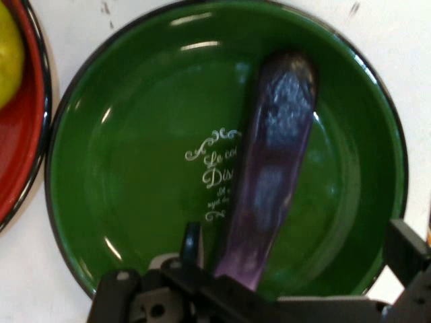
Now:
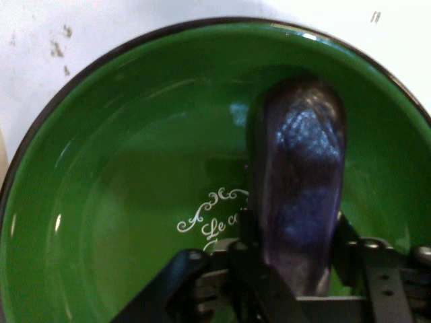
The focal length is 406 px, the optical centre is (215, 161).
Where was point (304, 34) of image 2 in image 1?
[295, 14]
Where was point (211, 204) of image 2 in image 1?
[213, 141]
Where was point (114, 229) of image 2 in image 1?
[137, 152]
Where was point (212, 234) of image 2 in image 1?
[211, 164]
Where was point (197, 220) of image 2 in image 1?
[201, 152]
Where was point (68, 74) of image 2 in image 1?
[112, 28]
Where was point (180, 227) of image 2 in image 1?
[188, 156]
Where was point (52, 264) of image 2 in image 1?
[88, 172]
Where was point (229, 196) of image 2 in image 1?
[227, 136]
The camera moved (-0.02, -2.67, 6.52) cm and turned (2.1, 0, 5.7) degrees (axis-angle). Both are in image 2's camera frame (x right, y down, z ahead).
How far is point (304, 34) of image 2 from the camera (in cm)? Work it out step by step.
Match in image 1: (295, 14)
Lens distortion: small
With the camera's turn undone = (295, 14) rotated by (-2.1, 0, -5.7) degrees = (280, 24)
Shift in x = 280 - 304 = -24 px
Pixels from centre = 280 - 215 = 65 px
Depth = (focal length · move right - pixels from centre · move ahead) / shift = (406 · (-0.02) - 65 · 6.52) / (-24) = (-8.12 - 423.8) / (-24) = -431.92 / (-24) = 18.0 cm
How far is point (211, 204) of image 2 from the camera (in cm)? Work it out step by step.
Match in image 1: (213, 141)
Lens distortion: small
With the camera's turn undone = (213, 141) rotated by (-2.1, 0, -5.7) degrees = (212, 156)
Shift in y = 156 - 204 = -48 px
Pixels from centre = 156 - 161 = -5 px
Depth = (focal length · move down - pixels from centre · move ahead) / shift = (406 · (-2.67) - (-5) · 6.52) / (-48) = (-1084.02 - (-32.6)) / (-48) = -1051.42 / (-48) = 21.9 cm
